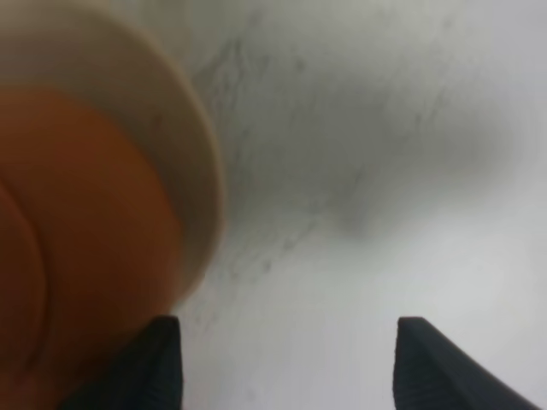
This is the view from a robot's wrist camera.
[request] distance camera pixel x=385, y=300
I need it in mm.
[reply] 172 mm or so.
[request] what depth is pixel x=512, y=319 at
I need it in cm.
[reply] Pixel x=512, y=319 sits about 16.8 cm away.
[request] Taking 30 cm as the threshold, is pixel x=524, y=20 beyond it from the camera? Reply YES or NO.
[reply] NO
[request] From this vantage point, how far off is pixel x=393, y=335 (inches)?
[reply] 6.9 in or so.
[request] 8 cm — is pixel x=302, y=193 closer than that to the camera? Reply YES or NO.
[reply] NO
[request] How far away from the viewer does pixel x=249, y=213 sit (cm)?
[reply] 17.1 cm.
